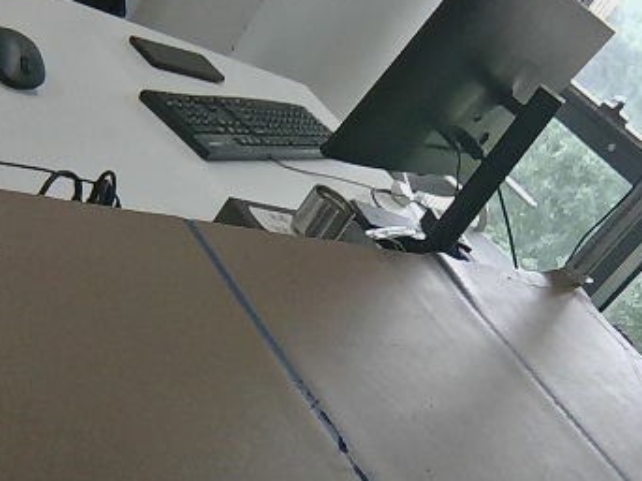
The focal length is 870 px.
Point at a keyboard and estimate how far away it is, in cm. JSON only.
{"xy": [225, 128], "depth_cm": 109.5}
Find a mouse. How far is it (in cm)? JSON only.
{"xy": [14, 60], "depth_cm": 90.8}
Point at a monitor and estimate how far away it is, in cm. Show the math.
Pixel: (463, 100)
Edge pixels: (402, 52), (524, 148)
Apparent span = √((524 - 402)² + (148 - 52)²) = 155 px
Real span ≈ 18.2 cm
Distance from the camera = focal length × real span / apparent span = 870 × 18.2 / 155 = 102.2 cm
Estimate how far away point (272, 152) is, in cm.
112.8
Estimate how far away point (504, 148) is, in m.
1.01
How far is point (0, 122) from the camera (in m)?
0.85
